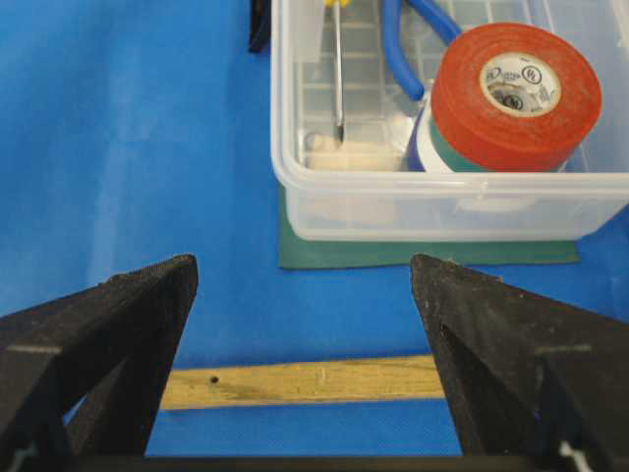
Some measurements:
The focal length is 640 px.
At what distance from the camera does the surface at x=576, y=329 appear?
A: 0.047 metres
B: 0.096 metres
B

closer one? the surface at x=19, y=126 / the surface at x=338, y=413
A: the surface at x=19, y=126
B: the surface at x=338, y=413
B

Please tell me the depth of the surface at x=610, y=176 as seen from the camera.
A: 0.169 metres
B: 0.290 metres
B

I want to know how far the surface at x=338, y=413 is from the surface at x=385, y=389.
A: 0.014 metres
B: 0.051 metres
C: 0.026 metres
C

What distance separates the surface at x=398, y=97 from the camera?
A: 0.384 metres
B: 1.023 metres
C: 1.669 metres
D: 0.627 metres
A

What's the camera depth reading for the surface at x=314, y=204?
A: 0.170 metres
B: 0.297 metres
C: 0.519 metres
B

